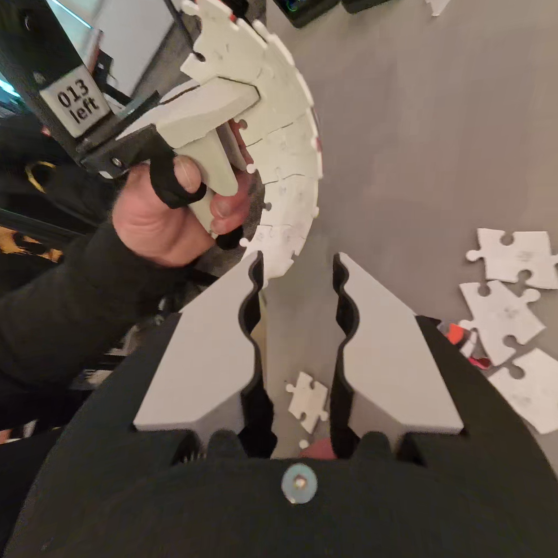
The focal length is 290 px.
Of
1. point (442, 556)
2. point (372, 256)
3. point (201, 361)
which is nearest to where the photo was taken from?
point (442, 556)

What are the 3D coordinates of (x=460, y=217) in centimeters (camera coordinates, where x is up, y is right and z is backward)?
(3.4, 10.1, -15.6)

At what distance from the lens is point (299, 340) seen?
214 mm

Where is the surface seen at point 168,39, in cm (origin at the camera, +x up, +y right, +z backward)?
(321.0, -146.4, -408.1)

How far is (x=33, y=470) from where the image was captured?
0.288 metres

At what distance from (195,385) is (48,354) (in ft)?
1.069

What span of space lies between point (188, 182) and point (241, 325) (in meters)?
0.125

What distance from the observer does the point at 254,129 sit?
0.165 meters

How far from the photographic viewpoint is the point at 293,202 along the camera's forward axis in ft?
0.531

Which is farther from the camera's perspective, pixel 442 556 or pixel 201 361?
pixel 201 361

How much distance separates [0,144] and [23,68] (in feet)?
3.934

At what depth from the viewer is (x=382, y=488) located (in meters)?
0.047

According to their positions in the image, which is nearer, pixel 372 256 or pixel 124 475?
pixel 124 475

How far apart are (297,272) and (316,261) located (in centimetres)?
2.1

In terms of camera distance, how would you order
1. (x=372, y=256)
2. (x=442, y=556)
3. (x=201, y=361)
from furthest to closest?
(x=372, y=256)
(x=201, y=361)
(x=442, y=556)

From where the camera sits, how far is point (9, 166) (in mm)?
1077

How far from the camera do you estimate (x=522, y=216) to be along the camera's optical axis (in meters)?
0.134

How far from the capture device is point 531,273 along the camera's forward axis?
12.5cm

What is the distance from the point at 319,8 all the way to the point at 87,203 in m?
1.077

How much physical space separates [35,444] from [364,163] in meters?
0.412

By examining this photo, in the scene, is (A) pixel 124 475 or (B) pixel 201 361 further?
(B) pixel 201 361

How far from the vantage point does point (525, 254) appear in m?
0.127

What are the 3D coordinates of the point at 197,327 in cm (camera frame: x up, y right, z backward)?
(-1.5, -2.4, -8.9)
